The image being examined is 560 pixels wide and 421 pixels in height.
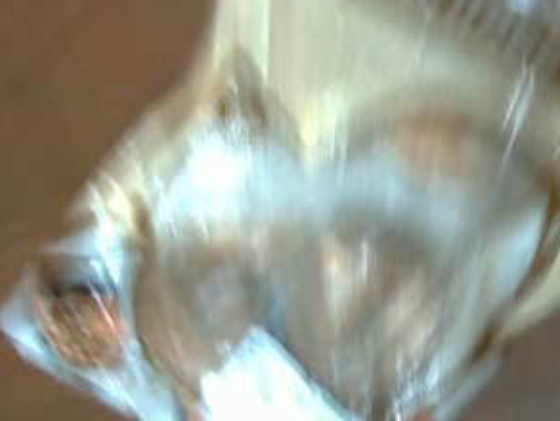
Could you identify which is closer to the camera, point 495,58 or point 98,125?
point 495,58

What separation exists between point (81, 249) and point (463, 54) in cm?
14.5

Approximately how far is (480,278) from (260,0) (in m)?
0.10

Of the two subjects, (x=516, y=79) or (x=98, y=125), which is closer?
(x=516, y=79)

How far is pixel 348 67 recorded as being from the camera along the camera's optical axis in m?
0.17

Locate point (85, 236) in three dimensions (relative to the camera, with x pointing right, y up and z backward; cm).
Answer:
(-6.9, -1.0, -22.8)

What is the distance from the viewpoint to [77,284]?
22.0 centimetres

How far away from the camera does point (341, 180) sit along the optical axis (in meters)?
0.18

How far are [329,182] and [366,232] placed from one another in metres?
0.02

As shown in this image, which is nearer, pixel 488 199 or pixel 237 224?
pixel 488 199

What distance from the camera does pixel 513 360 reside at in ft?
0.60

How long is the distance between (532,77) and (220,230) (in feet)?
0.35

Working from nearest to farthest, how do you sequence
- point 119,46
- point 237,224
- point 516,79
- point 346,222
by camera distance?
point 516,79 < point 346,222 < point 237,224 < point 119,46

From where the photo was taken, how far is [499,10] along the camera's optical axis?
0.16 metres

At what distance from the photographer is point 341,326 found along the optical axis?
0.588 feet

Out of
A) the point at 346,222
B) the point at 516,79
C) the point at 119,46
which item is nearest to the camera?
the point at 516,79

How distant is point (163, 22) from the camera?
22.6cm

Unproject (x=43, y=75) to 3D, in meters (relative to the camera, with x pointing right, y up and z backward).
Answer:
(-0.093, 0.053, -0.255)

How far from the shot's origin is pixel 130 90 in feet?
0.77

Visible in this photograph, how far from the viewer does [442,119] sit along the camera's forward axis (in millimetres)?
167

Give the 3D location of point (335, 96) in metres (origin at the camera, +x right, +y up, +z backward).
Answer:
(0.016, 0.032, -0.178)

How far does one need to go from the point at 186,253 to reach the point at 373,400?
7.8 cm

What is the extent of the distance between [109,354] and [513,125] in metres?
0.15
